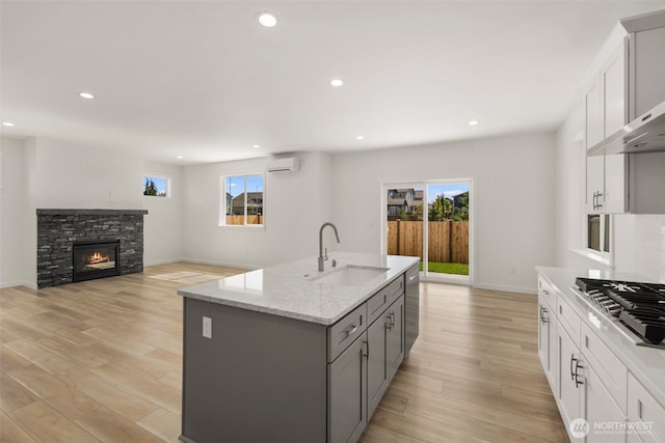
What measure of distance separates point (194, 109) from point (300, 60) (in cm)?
194

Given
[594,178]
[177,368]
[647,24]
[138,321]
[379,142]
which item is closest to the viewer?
[647,24]

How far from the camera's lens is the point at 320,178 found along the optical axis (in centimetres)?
638

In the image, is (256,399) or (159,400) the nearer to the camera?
(256,399)

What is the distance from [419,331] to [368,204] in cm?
336

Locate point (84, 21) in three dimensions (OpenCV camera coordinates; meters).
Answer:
(-1.73, -1.40, 2.11)

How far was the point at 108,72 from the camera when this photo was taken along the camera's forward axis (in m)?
2.85

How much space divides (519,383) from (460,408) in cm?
65

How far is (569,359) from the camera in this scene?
1.63 metres

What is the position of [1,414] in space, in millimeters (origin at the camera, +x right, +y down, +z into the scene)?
(-2209, 1290, 2018)

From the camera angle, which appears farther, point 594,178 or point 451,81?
point 451,81

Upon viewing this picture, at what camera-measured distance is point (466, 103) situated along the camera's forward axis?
361 cm

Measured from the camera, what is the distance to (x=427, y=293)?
502cm

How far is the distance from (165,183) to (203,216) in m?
1.36

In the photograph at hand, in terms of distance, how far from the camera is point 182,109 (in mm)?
3875

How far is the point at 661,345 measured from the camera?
1.04 metres

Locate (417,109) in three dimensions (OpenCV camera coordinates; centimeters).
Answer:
(107, -142, 382)

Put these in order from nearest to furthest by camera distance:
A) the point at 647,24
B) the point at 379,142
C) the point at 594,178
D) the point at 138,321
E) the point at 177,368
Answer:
the point at 647,24, the point at 594,178, the point at 177,368, the point at 138,321, the point at 379,142

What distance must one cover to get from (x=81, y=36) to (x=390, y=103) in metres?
2.91

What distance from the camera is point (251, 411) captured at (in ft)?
4.95

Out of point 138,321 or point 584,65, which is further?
point 138,321

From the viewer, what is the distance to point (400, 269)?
2469mm

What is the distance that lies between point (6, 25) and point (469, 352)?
4.60 metres
